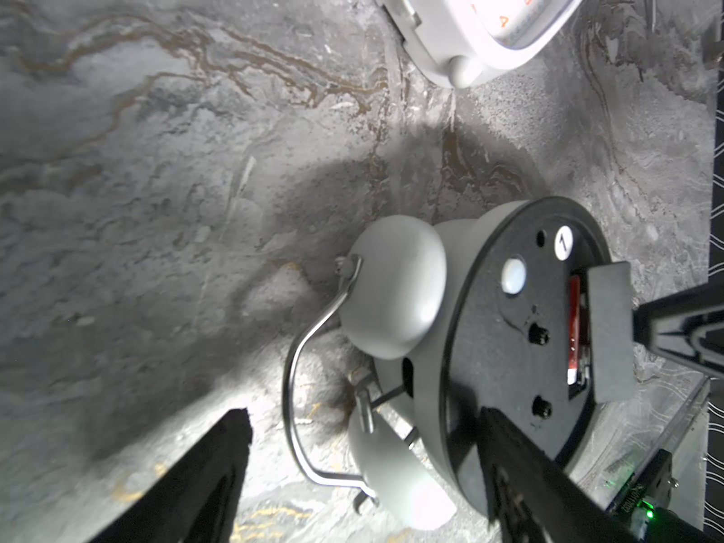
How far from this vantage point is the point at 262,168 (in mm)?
110

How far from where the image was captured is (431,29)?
11.3cm

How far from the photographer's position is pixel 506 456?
0.080 meters

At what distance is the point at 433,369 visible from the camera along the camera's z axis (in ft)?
0.308

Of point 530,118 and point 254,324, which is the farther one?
point 530,118

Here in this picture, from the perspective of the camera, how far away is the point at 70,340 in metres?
0.090

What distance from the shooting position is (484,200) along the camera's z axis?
17.1cm

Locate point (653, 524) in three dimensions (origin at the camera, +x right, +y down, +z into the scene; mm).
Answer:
(299, 242, 319)

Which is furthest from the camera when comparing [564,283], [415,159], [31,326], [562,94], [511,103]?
[562,94]

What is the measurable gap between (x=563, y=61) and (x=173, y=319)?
26.6 cm

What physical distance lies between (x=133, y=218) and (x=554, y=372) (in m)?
0.160

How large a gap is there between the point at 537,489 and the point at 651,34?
1.269 ft

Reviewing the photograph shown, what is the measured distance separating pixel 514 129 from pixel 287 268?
0.512ft

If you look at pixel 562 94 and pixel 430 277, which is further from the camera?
pixel 562 94

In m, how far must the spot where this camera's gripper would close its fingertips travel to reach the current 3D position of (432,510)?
0.039

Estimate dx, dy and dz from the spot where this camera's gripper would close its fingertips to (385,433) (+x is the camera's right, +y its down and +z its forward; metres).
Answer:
(0.007, 0.008, 0.014)

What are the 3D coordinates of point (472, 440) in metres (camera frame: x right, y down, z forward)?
(0.036, 0.051, 0.100)

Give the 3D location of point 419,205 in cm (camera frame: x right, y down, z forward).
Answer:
(2.8, -3.1, 14.8)

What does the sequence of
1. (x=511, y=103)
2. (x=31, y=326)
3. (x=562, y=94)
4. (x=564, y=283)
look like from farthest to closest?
(x=562, y=94) > (x=511, y=103) > (x=564, y=283) > (x=31, y=326)

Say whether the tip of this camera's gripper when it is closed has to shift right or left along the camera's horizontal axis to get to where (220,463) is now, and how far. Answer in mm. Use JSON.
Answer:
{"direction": "left", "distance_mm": 38}

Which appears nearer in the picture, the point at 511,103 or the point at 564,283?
the point at 564,283

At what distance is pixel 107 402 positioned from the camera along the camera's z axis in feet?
0.314

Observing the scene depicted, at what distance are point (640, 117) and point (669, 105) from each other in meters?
0.075

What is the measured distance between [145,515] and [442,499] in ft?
0.292

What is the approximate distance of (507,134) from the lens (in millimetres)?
176

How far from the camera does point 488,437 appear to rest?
9.1 cm

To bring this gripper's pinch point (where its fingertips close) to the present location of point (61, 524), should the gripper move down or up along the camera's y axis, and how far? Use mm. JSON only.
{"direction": "down", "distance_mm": 24}
